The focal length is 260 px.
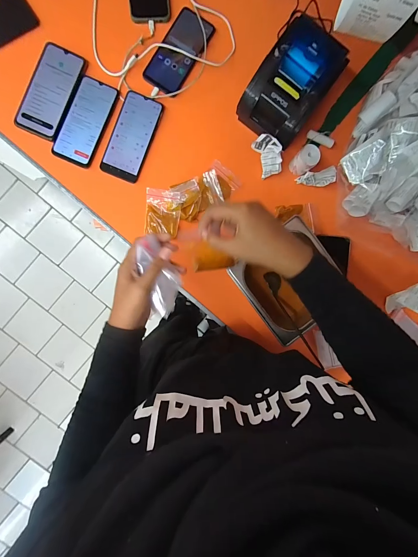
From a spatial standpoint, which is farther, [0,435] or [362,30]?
[0,435]

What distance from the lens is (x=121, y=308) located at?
339 mm

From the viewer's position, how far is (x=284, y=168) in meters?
0.564

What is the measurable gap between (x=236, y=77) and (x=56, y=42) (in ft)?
1.171

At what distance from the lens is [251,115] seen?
51.7cm

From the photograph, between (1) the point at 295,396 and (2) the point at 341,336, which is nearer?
(1) the point at 295,396

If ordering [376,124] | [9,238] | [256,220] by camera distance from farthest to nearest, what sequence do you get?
[9,238] → [376,124] → [256,220]

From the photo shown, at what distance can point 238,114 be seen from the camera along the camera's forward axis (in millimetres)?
534

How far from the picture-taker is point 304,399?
0.834ft

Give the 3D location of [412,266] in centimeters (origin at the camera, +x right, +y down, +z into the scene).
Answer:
(42.7, -2.5, 55.3)

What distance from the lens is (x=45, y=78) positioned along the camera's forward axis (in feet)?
1.649

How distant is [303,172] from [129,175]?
0.353 m

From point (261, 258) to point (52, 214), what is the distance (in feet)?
4.404

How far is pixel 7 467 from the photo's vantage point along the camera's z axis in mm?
1338

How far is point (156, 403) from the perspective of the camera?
0.251 m

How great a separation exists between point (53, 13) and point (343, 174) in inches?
25.75

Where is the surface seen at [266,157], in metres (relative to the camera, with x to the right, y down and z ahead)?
(0.114, -0.240, 0.522)

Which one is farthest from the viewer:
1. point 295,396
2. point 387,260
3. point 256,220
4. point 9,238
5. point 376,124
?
point 9,238

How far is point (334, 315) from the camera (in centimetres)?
37.0

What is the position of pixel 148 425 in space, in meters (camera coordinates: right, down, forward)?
(-0.053, 0.129, 0.232)

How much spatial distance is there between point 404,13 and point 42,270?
1487mm

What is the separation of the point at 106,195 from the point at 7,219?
2.531 feet
